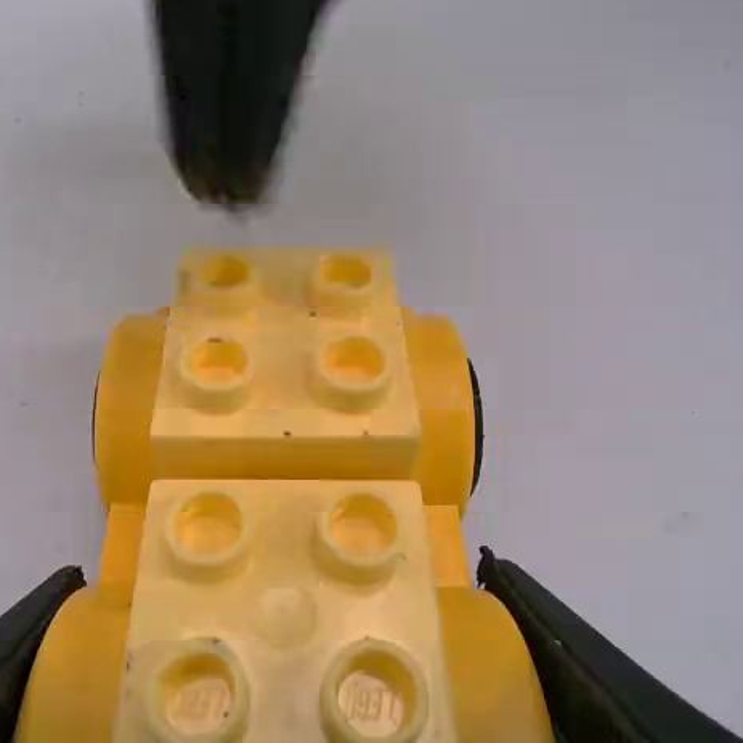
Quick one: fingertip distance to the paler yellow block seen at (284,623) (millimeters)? 35
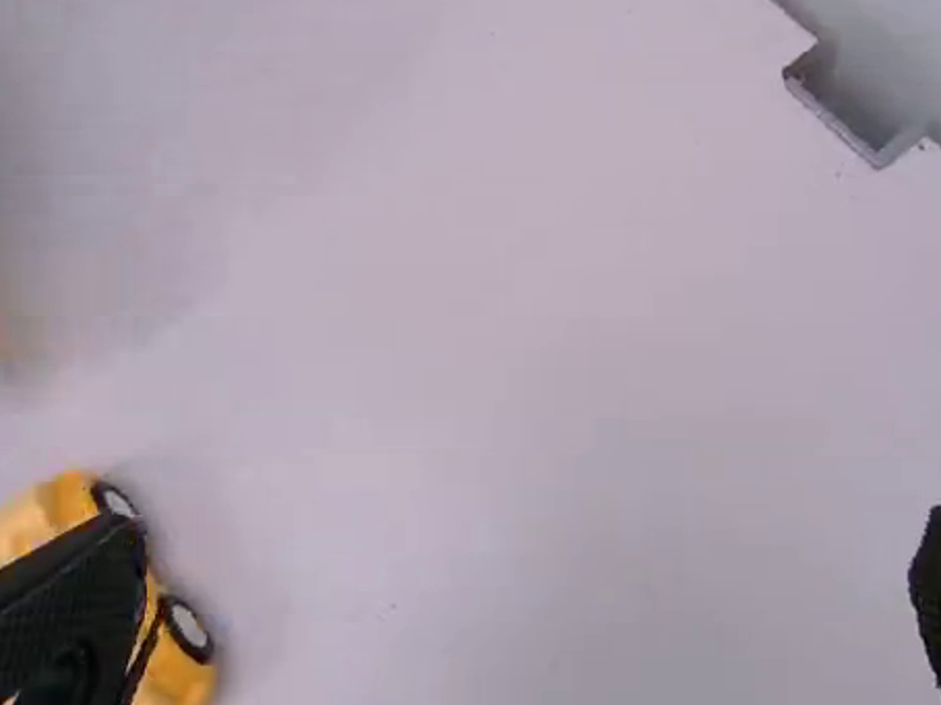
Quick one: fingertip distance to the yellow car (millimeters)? 223
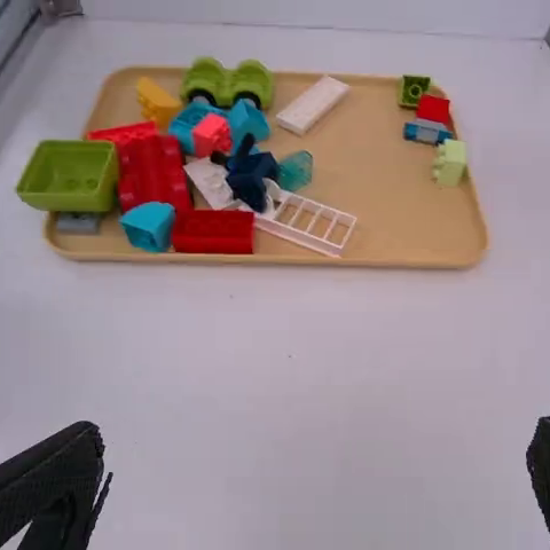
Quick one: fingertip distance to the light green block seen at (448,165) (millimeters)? 377
